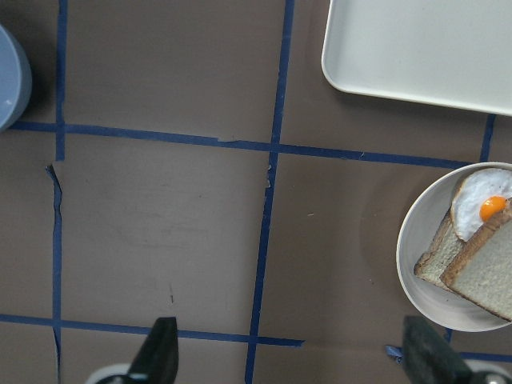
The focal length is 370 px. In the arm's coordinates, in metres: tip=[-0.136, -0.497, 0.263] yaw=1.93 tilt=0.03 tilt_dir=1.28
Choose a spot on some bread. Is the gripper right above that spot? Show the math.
Bread: at (478, 274)
Where the gripper would land: (264, 211)
Gap right in the picture ≈ 0.233 m
Gap up in the picture ≈ -0.068 m
Picture right, in the arm's axes = (cos(yaw), sin(yaw)) = (cos(1.93), sin(1.93)) = (-0.352, 0.936)
Picture up, in the arm's axes = (-sin(yaw), cos(yaw)) = (-0.936, -0.352)
Move = gap right × picture right + gap up × picture up = 0.233 × (-0.352, 0.936) + (-0.068) × (-0.936, -0.352) = (-0.018, 0.242) m
Target = tip + move = (-0.136, -0.497) + (-0.018, 0.242) = (-0.154, -0.255) m
Distance to move = √((-0.018)² + 0.242²) = 0.243 m
Lined up (within 0.02 m)? 0.243 ≥ 0.02, so no
